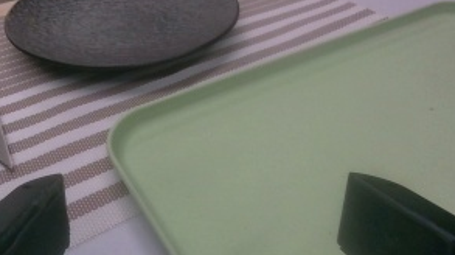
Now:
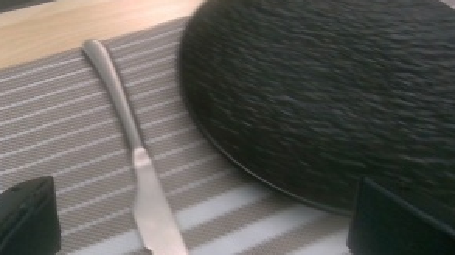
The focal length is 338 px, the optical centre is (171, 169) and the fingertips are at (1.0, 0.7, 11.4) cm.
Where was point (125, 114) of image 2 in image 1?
out of view
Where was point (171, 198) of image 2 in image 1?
out of view
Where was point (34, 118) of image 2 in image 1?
out of view
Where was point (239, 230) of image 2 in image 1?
[42, 101]
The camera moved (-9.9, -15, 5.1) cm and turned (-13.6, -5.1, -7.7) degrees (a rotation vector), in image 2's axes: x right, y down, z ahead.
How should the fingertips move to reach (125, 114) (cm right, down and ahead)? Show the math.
Match in image 1: out of view, so can't triangulate
Estimated depth ≈ 21.6 cm
Right of the camera = (x − centre x) × depth / focal length = (125 − 171) × 21.6 / 338 = -2.9 cm
Down from the camera = (y − centre y) × depth / focal length = (114 − 169) × 21.6 / 338 = -3.5 cm
Offset = (right, down, depth) − fingertips = (-2.9, -3.5, 21.6) − (1.0, 0.7, 11.4) = (-3.9, -4.2, 10.2) cm
Between the fingers? no
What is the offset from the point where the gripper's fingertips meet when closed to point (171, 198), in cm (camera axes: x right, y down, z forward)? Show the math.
Match in image 1: out of view, so can't triangulate
Estimated depth ≈ 19.3 cm
Right of the camera = (x − centre x) × depth / focal length = (171 − 171) × 19.3 / 338 = 0.0 cm
Down from the camera = (y − centre y) × depth / focal length = (198 − 169) × 19.3 / 338 = 1.7 cm
Offset = (right, down, depth) − fingertips = (0.0, 1.7, 19.3) − (1.0, 0.7, 11.4) = (-1.0, 1.0, 7.9) cm
Between the fingers? no
